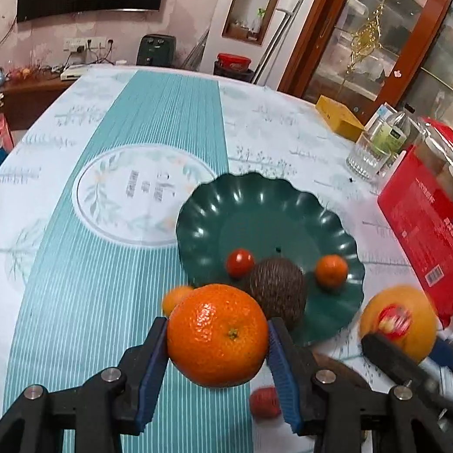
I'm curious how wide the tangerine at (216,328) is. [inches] 1.7 inches
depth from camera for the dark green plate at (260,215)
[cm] 35.0 centimeters
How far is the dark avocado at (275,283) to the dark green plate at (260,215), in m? 0.144 meters
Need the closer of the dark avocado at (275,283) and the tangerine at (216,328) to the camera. the tangerine
